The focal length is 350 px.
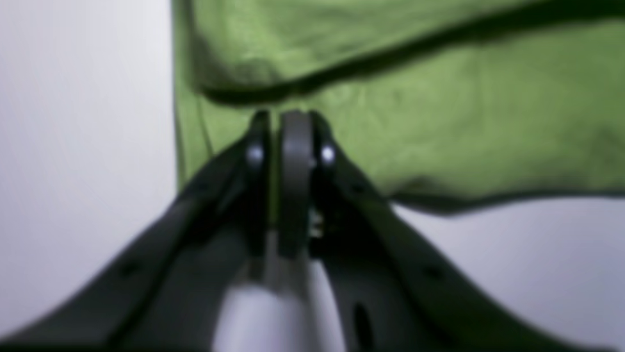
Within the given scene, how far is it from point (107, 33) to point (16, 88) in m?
0.030

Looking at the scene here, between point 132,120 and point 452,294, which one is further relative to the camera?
point 132,120

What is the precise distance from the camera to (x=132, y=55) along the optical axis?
9.9 cm

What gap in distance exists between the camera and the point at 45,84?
0.093 meters

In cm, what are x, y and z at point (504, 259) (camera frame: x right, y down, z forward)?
(6.8, 3.0, 13.2)

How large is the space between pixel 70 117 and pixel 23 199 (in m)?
0.027

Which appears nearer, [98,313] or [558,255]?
[98,313]

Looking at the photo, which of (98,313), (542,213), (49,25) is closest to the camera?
(98,313)

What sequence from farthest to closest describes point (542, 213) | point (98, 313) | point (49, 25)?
point (542, 213)
point (49, 25)
point (98, 313)

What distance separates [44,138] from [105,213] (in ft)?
0.091

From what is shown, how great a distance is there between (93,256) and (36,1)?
3.00 inches

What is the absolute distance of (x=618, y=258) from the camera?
5.63 inches

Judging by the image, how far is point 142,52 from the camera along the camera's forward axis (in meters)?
0.100

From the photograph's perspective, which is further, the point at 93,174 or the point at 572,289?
the point at 572,289

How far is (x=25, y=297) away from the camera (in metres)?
0.095

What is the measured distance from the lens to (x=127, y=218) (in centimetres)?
10.1

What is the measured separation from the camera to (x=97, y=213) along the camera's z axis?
98mm

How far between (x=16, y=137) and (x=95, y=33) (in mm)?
38

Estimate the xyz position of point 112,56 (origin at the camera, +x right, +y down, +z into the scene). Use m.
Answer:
(-0.059, -0.035, 0.097)

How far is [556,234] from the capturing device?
136 millimetres

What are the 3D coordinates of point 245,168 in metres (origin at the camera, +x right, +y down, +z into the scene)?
(-0.018, -0.002, 0.094)

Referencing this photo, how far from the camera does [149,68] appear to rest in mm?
100
